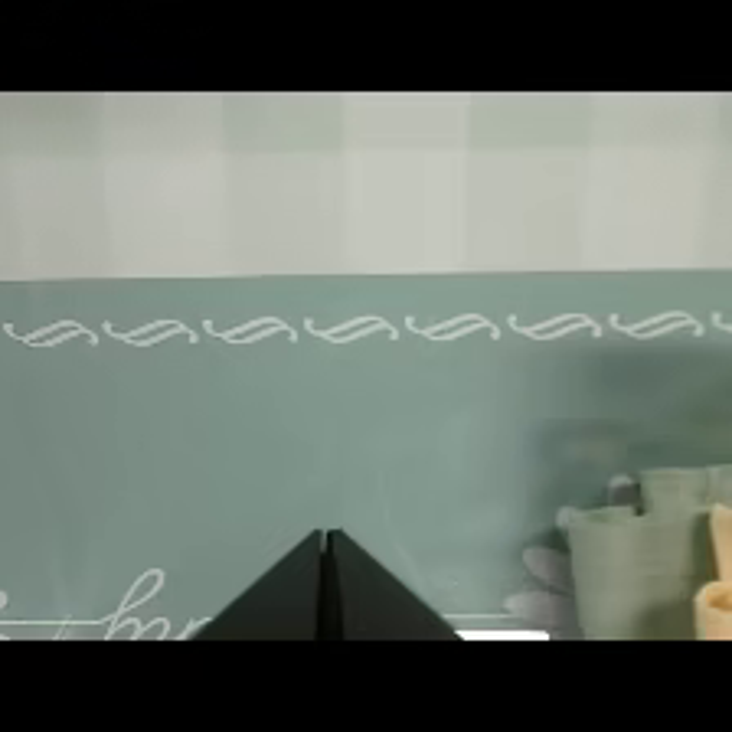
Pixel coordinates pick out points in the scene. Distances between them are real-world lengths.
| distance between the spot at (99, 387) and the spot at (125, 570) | 0.078 m |
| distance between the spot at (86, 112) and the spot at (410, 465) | 0.177 m |
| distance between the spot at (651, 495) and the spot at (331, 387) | 0.123 m |
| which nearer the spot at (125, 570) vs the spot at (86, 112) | the spot at (86, 112) |
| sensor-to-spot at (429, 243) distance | 0.275 m |
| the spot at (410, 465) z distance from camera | 0.299 m |
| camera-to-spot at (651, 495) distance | 0.270 m |
